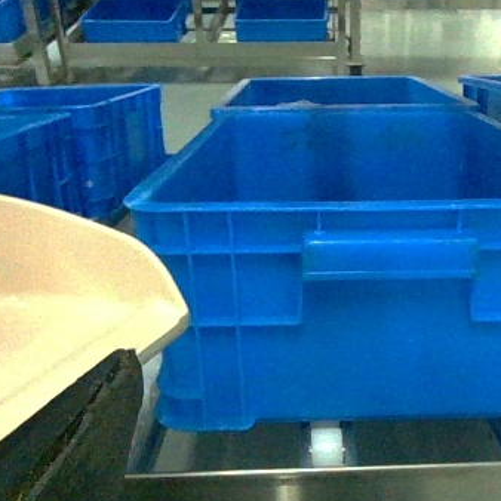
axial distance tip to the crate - 21.7 cm
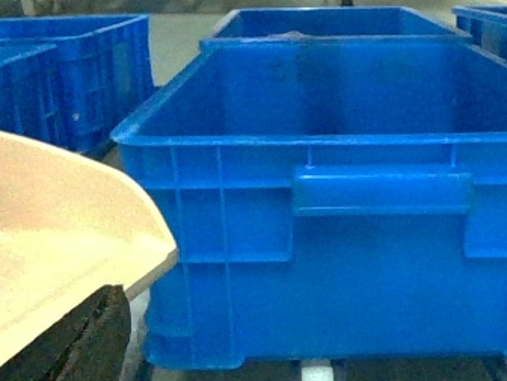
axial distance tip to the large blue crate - 21.7 cm
